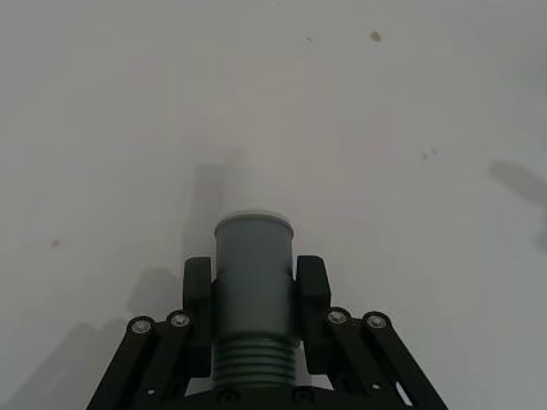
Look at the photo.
Input: Compared with pixel x=18, y=20, is pixel x=285, y=346 farther from the camera?
[a] Yes
[b] No
Output: b
Input: Compared with pixel x=237, y=71, is pixel x=339, y=320 farther from the camera?
[a] No
[b] Yes
Output: a
Input: Compared with pixel x=206, y=334, is pixel x=86, y=94 farther from the camera?
[a] Yes
[b] No
Output: a
Input: What's the distance to pixel x=104, y=102 from the camera position?
[a] 4.9 centimetres
[b] 9.0 centimetres
[c] 16.7 centimetres
[d] 31.0 centimetres
Output: c
Input: Find the distance between pixel x=285, y=346 and pixel x=339, y=320.
[a] 7.7 centimetres
[b] 16.9 centimetres
[c] 3.5 centimetres
[d] 1.6 centimetres
Output: d
